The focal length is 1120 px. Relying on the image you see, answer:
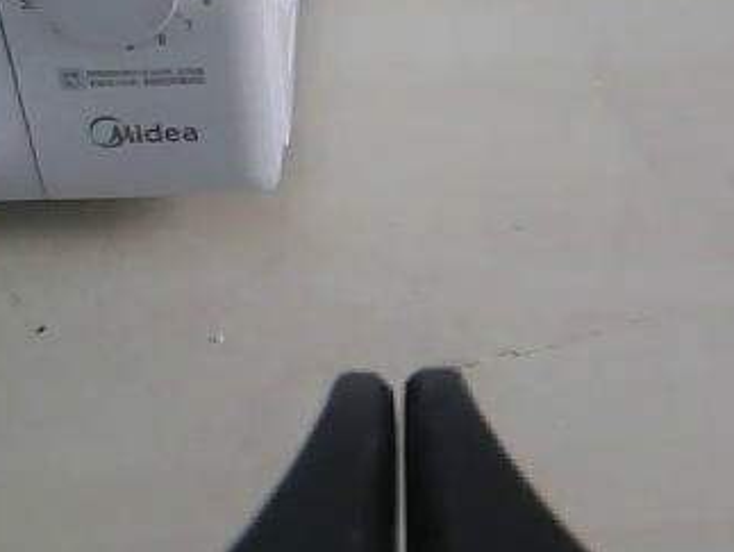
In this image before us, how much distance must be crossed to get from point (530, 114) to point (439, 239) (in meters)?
0.086

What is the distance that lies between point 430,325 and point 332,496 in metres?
0.273

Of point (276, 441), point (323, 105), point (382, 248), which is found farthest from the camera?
point (323, 105)

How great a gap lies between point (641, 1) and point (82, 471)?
0.335 meters

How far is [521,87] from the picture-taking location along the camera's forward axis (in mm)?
463

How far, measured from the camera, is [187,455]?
12.92 inches

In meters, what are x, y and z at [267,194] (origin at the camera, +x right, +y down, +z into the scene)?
(-0.037, -0.030, 0.415)

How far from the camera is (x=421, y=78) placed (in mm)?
470

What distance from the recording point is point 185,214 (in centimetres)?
40.7

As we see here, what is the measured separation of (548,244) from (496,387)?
0.227ft

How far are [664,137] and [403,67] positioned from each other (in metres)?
0.116

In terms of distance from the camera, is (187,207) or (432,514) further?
(187,207)

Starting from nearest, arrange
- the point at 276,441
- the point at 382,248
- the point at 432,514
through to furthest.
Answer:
the point at 432,514 → the point at 276,441 → the point at 382,248

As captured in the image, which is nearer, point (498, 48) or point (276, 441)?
point (276, 441)

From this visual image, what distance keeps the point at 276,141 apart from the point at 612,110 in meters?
0.151

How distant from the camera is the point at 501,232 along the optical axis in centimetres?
39.5

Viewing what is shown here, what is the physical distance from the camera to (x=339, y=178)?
0.420 metres

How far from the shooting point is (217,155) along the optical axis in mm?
368

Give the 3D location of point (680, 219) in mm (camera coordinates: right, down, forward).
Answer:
(112, -20, 398)

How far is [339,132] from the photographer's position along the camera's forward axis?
44.3 centimetres

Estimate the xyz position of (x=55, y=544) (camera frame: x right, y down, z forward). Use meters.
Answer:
(-0.081, 0.069, 0.309)

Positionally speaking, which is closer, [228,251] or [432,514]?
[432,514]

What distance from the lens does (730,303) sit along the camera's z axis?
36.6cm
